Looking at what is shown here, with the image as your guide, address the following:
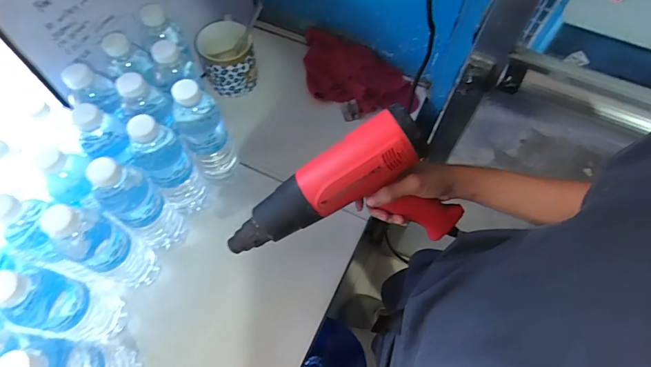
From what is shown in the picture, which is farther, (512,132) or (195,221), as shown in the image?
(512,132)

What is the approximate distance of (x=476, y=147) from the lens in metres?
1.621

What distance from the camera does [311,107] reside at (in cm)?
70.8

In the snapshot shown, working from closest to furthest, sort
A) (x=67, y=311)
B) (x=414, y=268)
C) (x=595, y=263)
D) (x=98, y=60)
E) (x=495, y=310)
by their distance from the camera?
(x=595, y=263), (x=495, y=310), (x=67, y=311), (x=98, y=60), (x=414, y=268)

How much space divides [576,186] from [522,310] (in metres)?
0.191

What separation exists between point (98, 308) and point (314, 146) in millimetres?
417

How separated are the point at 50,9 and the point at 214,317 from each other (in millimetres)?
422

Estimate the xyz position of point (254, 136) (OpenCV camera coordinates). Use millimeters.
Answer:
(-129, -86, 710)

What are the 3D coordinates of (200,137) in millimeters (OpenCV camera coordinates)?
(-162, -59, 504)

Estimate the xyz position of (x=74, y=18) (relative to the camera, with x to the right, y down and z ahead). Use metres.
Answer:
(-0.302, -0.199, 0.469)

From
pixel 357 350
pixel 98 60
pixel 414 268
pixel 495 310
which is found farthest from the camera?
pixel 357 350

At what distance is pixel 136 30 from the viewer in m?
0.544

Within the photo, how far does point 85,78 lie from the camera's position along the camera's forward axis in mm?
471

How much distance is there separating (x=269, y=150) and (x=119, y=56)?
0.293 meters

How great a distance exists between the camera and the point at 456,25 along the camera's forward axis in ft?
1.943

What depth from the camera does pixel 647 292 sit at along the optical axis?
0.215m

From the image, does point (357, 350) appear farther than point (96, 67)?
Yes

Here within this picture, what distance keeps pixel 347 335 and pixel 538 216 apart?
701 millimetres

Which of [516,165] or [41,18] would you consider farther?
[516,165]

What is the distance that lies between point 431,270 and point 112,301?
1.405 ft

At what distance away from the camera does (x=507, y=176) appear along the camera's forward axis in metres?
0.460

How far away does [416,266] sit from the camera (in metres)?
0.600

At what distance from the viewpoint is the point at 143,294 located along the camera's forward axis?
54.7cm
